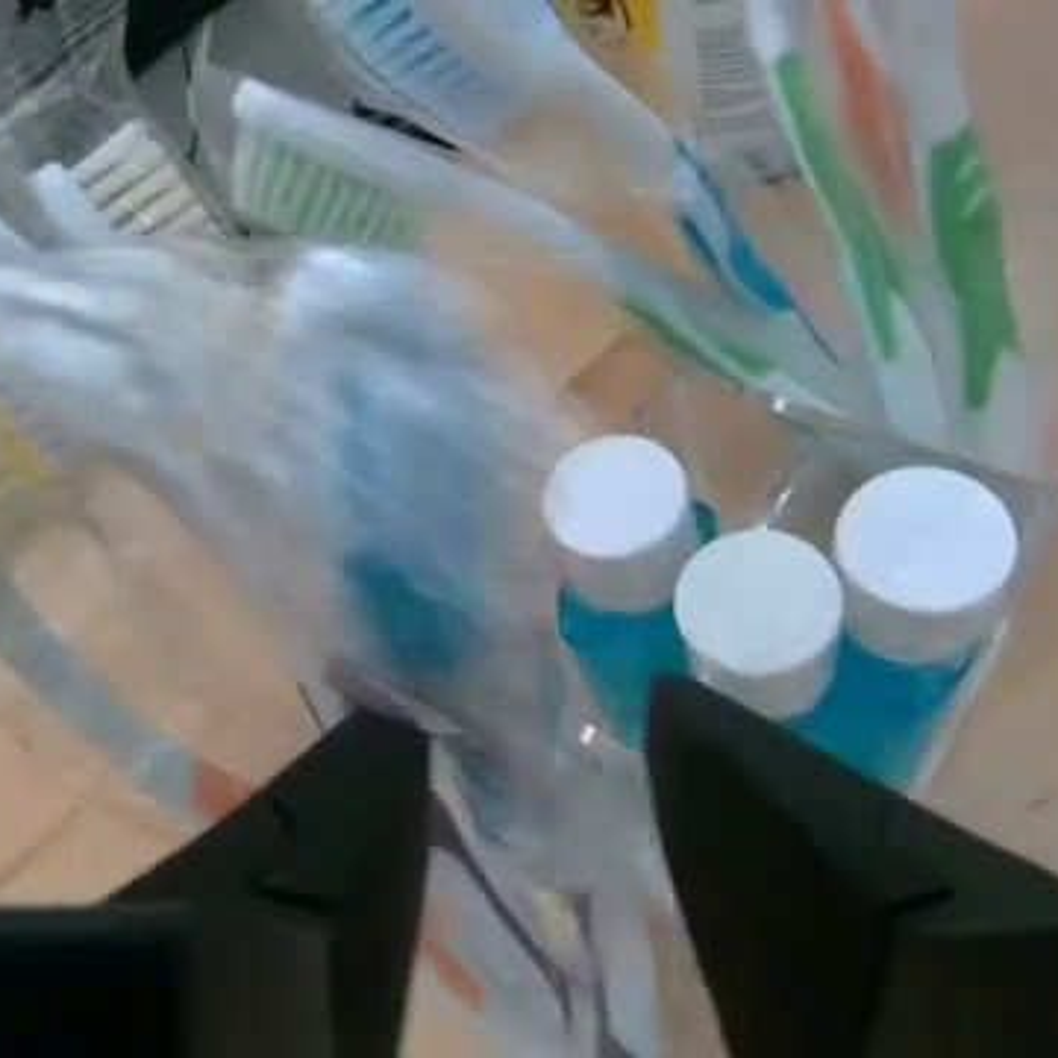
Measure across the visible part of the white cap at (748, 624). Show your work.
Physical size ≈ 2.0 cm
Opposite edges: (680, 624), (839, 624)
Size in the image = 839 - 680 = 159 px
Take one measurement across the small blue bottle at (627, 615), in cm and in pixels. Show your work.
Physical size ≈ 4.7 cm
Opposite edges: (627, 436), (627, 742)
Size in the image = 742 - 436 = 306 px
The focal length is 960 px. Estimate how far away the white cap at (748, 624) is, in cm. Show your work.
Distance from the camera = focal length · physical size / size in the image = 960 · 2.0 / 159 = 12.1 cm
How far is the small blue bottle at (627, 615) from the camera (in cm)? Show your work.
Distance from the camera = focal length · physical size / size in the image = 960 · 4.7 / 306 = 14.7 cm
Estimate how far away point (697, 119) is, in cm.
27.8
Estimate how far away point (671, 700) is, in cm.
9.8
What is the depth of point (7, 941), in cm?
3.5
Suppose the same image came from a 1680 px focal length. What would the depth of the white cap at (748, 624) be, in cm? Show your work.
Distance from the camera = focal length · physical size / size in the image = 1680 · 2.0 / 159 = 21.1 cm
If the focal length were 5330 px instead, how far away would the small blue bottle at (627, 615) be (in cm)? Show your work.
Distance from the camera = focal length · physical size / size in the image = 5330 · 4.7 / 306 = 81.9 cm
